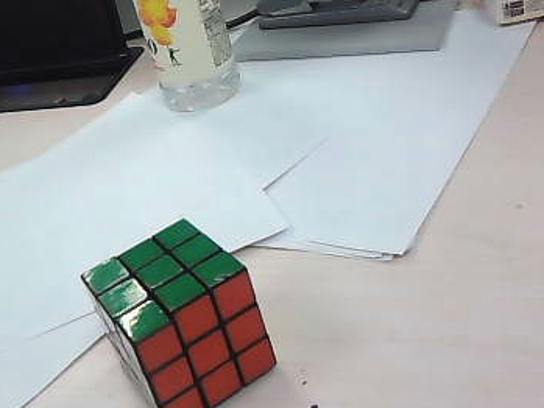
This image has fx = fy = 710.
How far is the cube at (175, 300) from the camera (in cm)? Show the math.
True size ≈ 7.8 cm
Edges: (143, 242), (228, 397)
Size in pixels = √((228 − 143)² + (397 − 242)²) = 177 px
Distance = focal length × true size / size in pixels = 710 × 7.8 / 177 = 31.3 cm
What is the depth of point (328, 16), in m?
0.615
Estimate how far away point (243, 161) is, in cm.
47.6
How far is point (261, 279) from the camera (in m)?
0.374
